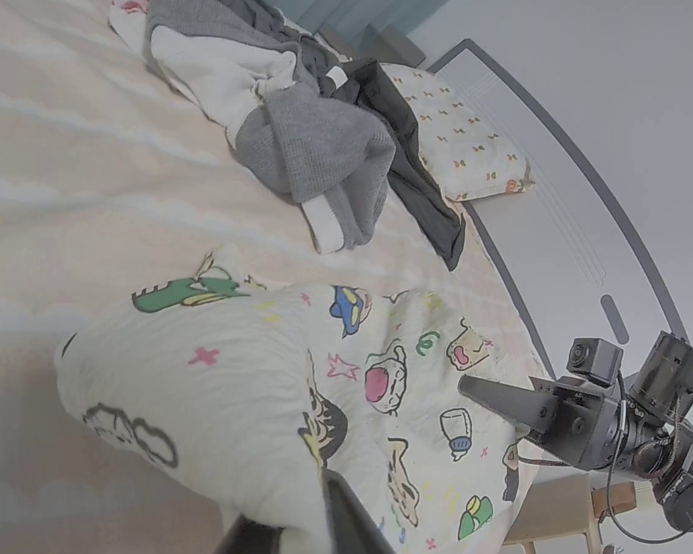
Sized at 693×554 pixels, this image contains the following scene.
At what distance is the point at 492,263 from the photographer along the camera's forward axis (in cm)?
100.9

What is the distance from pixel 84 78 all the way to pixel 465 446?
378 millimetres

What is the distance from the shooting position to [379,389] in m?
0.187

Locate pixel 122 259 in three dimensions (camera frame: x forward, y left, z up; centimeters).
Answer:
(14.5, 11.8, 1.2)

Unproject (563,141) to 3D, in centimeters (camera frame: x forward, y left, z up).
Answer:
(98.1, -76.2, 47.7)

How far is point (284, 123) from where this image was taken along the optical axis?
253 mm

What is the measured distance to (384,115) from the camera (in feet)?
1.789

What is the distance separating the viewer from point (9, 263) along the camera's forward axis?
0.320ft

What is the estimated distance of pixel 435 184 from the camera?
2.020 ft

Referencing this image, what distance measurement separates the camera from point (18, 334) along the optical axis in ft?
0.294

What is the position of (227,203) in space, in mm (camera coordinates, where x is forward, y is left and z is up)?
(228, 88, 57)

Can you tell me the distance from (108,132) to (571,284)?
1.151 meters

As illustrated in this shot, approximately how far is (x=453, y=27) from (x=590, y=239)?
1165 mm

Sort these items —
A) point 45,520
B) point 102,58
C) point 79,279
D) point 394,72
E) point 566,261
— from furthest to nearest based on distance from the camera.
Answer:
point 394,72 > point 566,261 > point 102,58 > point 79,279 > point 45,520

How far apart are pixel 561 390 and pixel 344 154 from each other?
251mm

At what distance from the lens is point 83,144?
0.158 metres

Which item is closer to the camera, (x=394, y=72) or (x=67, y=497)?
(x=67, y=497)

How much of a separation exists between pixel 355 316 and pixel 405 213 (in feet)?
1.281

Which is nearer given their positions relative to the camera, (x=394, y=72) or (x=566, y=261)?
(x=566, y=261)

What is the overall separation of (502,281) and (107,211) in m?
1.029

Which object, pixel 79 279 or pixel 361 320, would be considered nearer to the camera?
pixel 79 279

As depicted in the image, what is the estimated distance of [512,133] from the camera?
109.7cm

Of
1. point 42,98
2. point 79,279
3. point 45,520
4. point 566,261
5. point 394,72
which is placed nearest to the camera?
point 45,520
